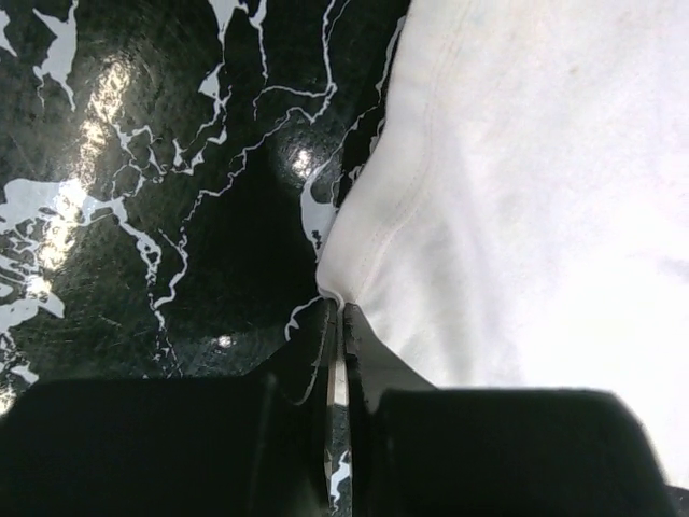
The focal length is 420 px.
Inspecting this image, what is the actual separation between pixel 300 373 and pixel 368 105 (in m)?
0.085

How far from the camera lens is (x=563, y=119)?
0.149 meters

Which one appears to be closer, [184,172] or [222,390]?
[222,390]

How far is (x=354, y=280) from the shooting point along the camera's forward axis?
15.0cm

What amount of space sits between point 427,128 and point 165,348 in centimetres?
11.3

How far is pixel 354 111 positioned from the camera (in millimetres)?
129

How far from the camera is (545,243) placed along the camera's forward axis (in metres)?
0.167

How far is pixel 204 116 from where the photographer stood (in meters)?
0.118

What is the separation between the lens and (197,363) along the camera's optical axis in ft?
0.477

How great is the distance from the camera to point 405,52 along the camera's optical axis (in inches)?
4.97

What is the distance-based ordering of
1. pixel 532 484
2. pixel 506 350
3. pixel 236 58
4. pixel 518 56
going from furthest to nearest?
1. pixel 506 350
2. pixel 518 56
3. pixel 236 58
4. pixel 532 484

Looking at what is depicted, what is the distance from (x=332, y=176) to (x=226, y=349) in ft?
0.230

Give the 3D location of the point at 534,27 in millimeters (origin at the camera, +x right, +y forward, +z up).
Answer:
(61, 134, 76)

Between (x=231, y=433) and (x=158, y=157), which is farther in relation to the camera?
(x=158, y=157)

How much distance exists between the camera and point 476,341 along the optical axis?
0.577 ft

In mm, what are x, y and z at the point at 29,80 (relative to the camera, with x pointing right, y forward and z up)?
(-80, 104, 46)

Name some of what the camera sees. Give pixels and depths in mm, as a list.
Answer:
- shirt (517, 215): 158 mm

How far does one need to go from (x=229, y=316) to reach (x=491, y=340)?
108 mm
